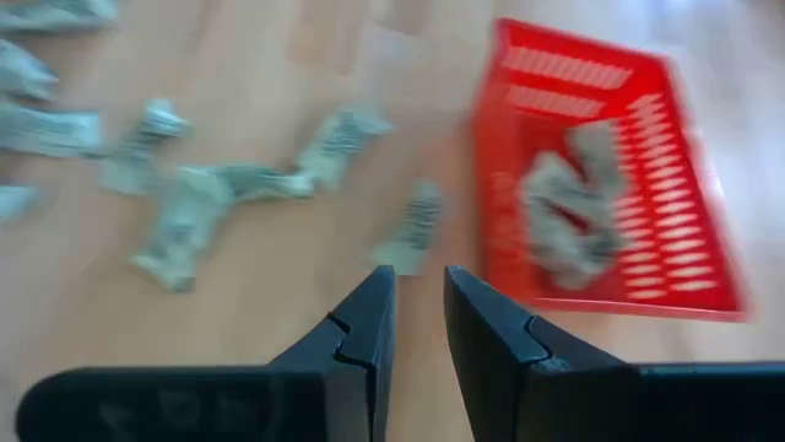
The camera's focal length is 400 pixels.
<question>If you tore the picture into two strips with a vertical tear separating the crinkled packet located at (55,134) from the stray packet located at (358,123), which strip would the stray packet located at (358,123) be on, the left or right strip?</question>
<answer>right</answer>
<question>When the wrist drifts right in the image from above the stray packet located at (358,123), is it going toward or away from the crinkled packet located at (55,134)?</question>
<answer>away from</answer>
